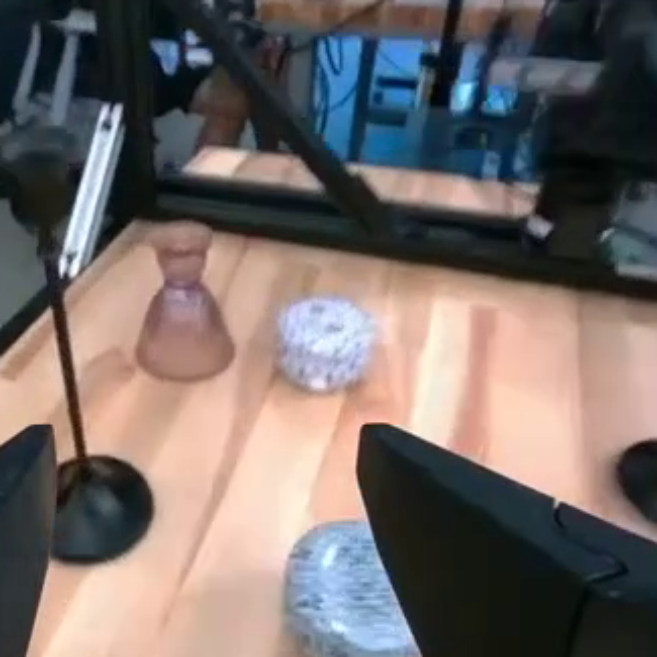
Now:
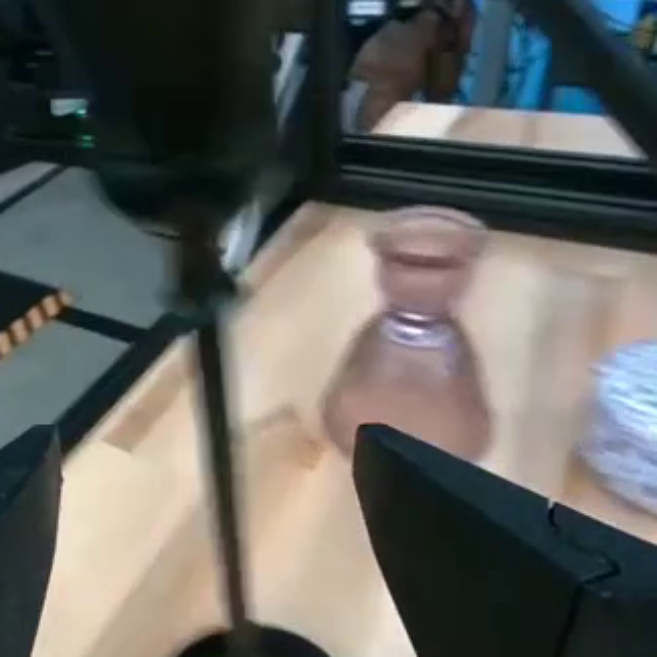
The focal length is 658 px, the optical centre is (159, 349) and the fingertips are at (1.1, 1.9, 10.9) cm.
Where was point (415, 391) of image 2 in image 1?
[184, 329]
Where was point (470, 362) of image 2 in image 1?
[215, 312]
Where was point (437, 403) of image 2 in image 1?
[197, 336]
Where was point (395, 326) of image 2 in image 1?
[171, 292]
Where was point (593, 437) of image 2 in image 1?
[277, 350]
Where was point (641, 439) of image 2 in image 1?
[293, 346]
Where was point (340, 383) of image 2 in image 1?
[145, 331]
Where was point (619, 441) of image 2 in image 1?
[284, 349]
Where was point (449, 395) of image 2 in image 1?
[204, 331]
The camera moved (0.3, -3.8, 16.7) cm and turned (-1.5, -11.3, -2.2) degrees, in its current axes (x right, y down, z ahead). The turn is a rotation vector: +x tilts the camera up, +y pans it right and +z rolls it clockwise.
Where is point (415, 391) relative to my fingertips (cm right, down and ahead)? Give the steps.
Match in image 1: (184, 329)
Lens distortion: small
Corrected for the turn = (184, 329) rotated by (1.5, 11.3, 2.2) degrees = (318, 314)
Parallax in x = 318 - 415 = -97 px
Pixels from centre = 318 - 159 = 159 px
Depth = (focal length * move right - pixels from centre * move ahead) / parallax = (658 * 0.3 - 159 * 16.7) / (-97) = (197.4 - 2655.3) / (-97) = -2457.9 / (-97) = 25.3 cm
Right of the camera = (x - centre x) * depth / focal length = (415 - 159) * 25.3 / 658 = 9.8 cm
Down from the camera = (y - centre y) * depth / focal length = (391 - 349) * 25.3 / 658 = 1.6 cm
Offset = (right, down, depth) - fingertips = (9.8, 1.6, 25.3) - (1.1, 1.9, 10.9) = (8.7, -0.3, 14.4) cm
Would closing now pinch that exact spot? no
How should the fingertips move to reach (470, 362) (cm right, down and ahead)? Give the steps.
Match in image 1: (215, 312)
Lens distortion: small
Corrected for the turn = (215, 312) rotated by (1.5, 11.3, 2.2) degrees = (352, 298)
Parallax in x = 352 - 470 = -118 px
Pixels from centre = 352 - 159 = 193 px
Depth = (focal length * move right - pixels from centre * move ahead) / parallax = (658 * 0.3 - 193 * 16.7) / (-118) = (197.4 - 3223.1) / (-118) = -3025.7 / (-118) = 25.6 cm
Right of the camera = (x - centre x) * depth / focal length = (470 - 159) * 25.6 / 658 = 12.1 cm
Down from the camera = (y - centre y) * depth / focal length = (362 - 349) * 25.6 / 658 = 0.5 cm
Offset = (right, down, depth) - fingertips = (12.1, 0.5, 25.6) - (1.1, 1.9, 10.9) = (11.0, -1.4, 14.7) cm
Would closing now pinch that exact spot? no
